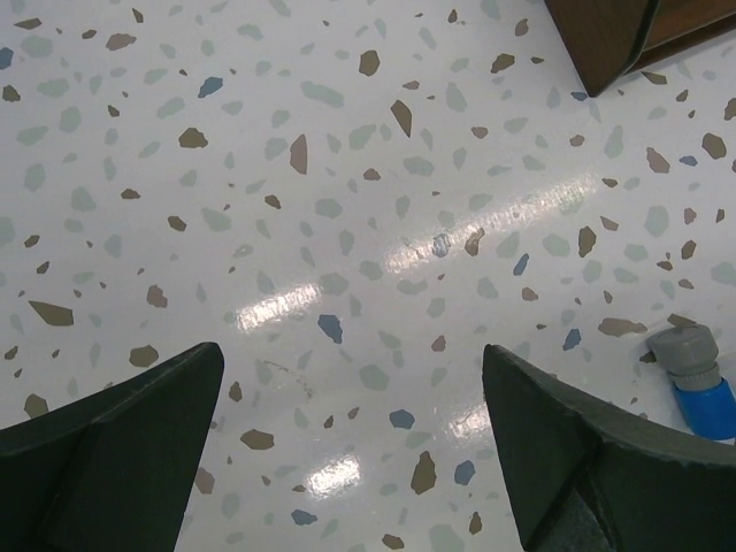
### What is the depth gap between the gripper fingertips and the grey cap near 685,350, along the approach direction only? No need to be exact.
Around 6 centimeters forward.

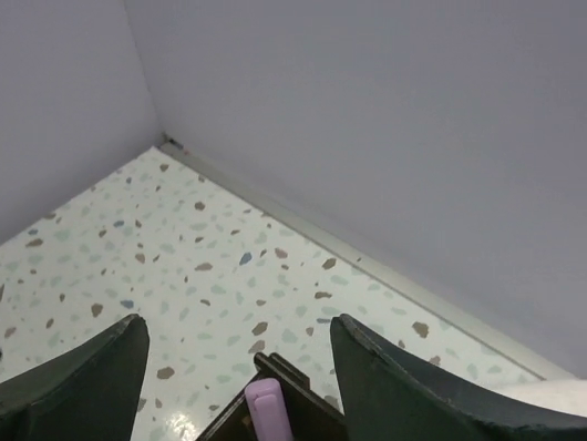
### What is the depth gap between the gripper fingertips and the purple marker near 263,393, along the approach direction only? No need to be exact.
Around 4 centimeters forward.

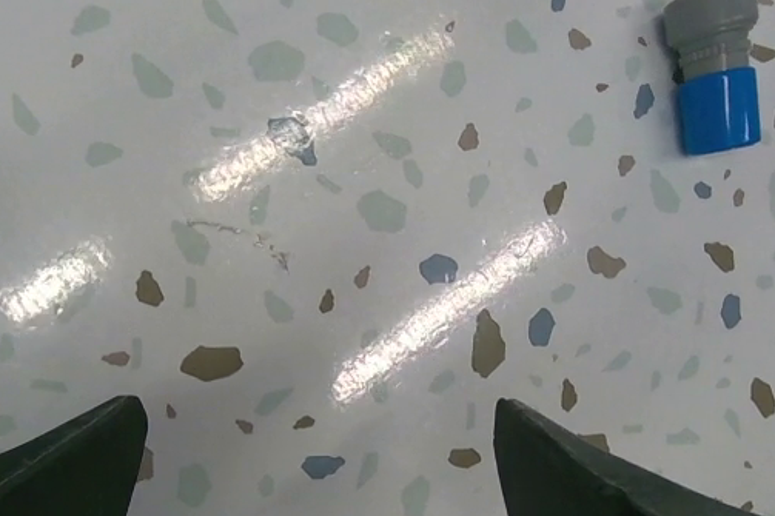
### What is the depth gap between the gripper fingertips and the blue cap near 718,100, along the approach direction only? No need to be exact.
Around 14 centimeters forward.

